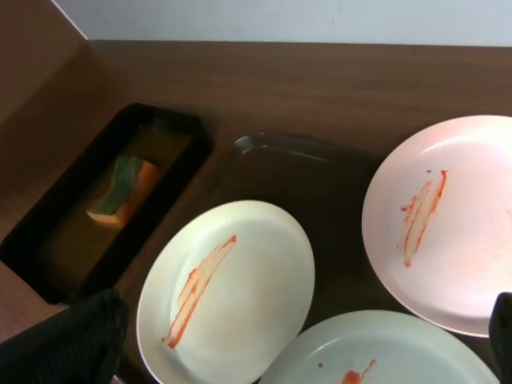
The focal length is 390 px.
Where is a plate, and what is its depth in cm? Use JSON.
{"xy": [492, 212], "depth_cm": 32.1}
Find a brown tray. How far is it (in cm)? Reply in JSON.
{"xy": [292, 171], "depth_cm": 44.2}
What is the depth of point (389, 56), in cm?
50.9
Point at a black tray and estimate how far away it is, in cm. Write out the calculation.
Pixel: (66, 254)
Edges: (33, 289), (189, 116)
Apparent span = √((189 - 33)² + (289 - 116)²) = 233 px
Real span ≈ 28.4 cm
Distance = focal length × real span / apparent span = 390 × 28.4 / 233 = 47.5 cm
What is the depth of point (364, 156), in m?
0.409
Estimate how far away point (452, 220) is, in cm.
33.1
